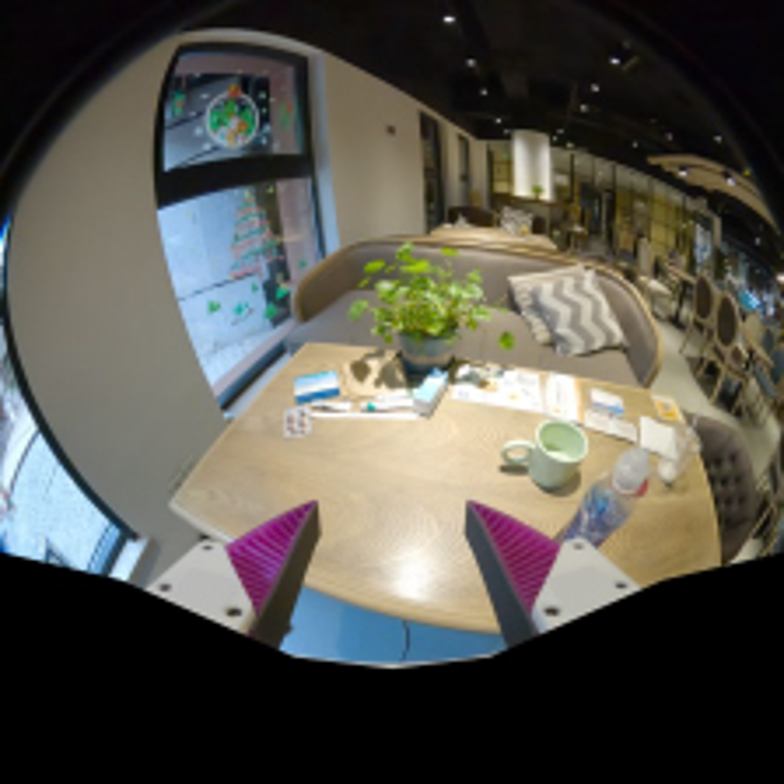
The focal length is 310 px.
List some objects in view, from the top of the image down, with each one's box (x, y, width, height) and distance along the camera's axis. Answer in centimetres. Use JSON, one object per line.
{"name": "grey zigzag pillow", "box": [500, 206, 32, 28], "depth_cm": 325.2}
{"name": "grey sofa", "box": [287, 238, 375, 150], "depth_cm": 159.5}
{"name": "green potted plant", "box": [346, 242, 158, 129], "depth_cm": 63.8}
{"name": "grey zigzag pillow", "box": [508, 266, 80, 80], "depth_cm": 139.5}
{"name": "grey zigzag pillow", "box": [532, 273, 94, 84], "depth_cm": 118.4}
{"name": "blue and white box", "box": [294, 371, 46, 31], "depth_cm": 69.8}
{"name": "blue and white box", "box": [413, 371, 35, 45], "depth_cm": 63.6}
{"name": "light green mug", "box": [500, 420, 88, 70], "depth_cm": 53.5}

